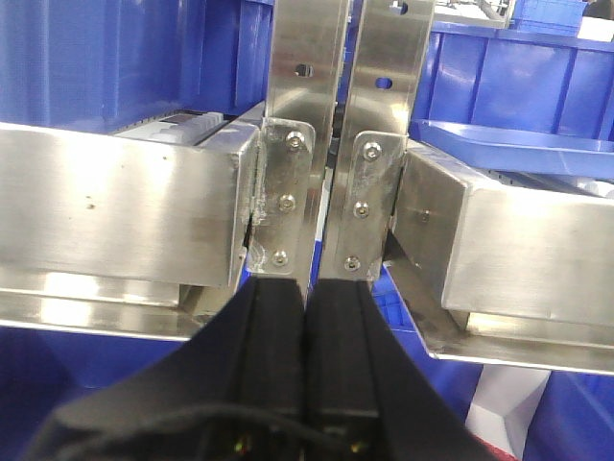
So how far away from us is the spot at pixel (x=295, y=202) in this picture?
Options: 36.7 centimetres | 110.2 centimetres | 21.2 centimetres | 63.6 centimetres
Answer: 36.7 centimetres
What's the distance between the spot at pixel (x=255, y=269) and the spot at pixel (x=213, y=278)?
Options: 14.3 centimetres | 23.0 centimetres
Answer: 14.3 centimetres
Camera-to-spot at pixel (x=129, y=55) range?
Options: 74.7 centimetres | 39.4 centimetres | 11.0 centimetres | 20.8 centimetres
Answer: 39.4 centimetres
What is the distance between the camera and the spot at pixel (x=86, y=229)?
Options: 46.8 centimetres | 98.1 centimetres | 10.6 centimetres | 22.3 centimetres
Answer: 22.3 centimetres
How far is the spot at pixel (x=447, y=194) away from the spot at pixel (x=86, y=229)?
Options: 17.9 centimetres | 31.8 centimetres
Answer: 17.9 centimetres
